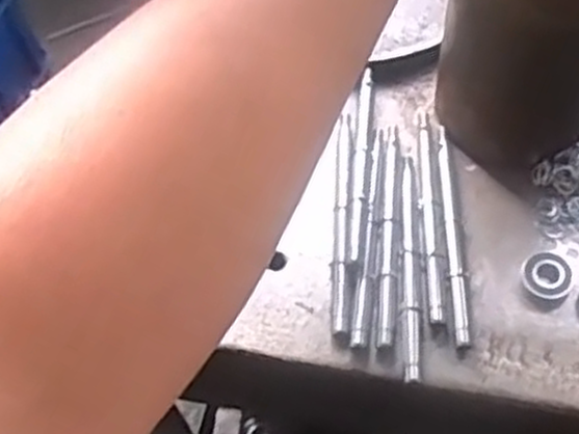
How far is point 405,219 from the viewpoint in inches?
20.77

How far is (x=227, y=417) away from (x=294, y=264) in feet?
1.364

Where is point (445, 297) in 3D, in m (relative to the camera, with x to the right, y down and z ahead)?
(0.098, 0.050, 0.497)

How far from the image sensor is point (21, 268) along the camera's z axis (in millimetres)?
223

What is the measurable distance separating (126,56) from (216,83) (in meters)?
0.032

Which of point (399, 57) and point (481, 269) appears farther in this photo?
point (399, 57)

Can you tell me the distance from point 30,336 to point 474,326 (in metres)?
0.332

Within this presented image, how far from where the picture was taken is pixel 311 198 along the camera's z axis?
54.8 cm

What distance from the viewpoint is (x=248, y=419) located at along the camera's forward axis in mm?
906

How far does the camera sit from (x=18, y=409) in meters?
0.222

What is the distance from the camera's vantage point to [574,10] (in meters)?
0.420

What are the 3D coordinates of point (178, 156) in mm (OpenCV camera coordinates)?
(-31, -18, 245)

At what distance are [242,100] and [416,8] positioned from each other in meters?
0.382

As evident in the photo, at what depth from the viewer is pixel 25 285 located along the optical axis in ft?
0.731

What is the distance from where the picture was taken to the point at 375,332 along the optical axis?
49.3cm

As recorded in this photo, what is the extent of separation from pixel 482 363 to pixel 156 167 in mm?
306

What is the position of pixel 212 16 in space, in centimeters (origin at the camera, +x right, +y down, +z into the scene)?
(-2.4, -6.7, 27.7)

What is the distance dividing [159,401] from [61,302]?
0.194 feet

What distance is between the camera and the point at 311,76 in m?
0.290
